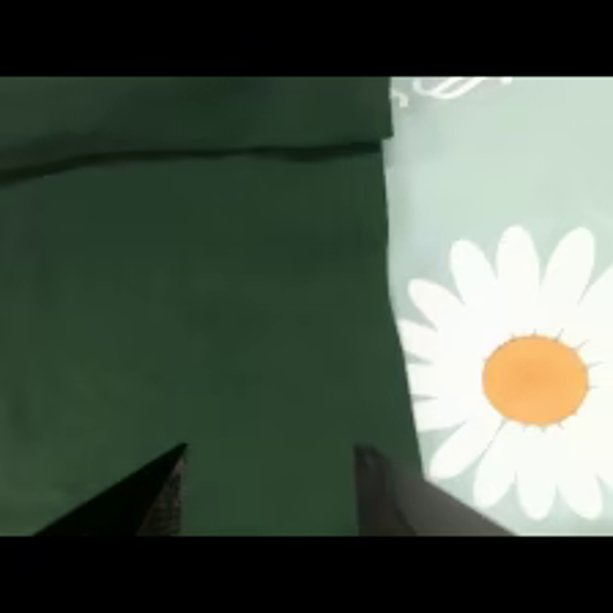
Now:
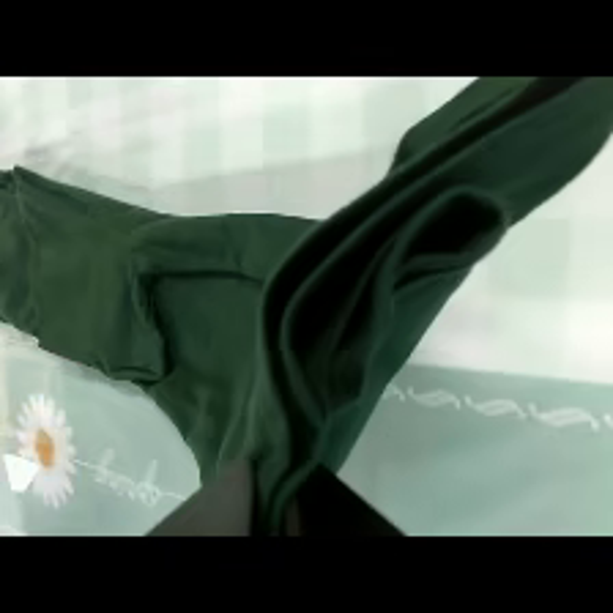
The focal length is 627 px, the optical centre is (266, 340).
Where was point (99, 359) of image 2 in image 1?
out of view
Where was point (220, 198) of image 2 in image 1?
out of view
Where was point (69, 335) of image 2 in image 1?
out of view
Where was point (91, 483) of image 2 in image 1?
out of view
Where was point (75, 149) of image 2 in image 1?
out of view
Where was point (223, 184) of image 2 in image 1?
out of view
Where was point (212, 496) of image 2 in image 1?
on the gripper
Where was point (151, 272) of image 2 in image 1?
out of view
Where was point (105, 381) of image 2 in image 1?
out of view
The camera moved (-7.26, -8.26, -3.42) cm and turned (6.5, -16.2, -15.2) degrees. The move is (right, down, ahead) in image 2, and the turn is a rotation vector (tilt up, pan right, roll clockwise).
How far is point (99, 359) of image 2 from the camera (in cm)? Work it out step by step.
Same point in image 1: out of view, so can't triangulate
Estimated depth ≈ 54.3 cm
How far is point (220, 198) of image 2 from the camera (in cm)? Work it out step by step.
Same point in image 1: out of view, so can't triangulate
Estimated depth ≈ 45.4 cm
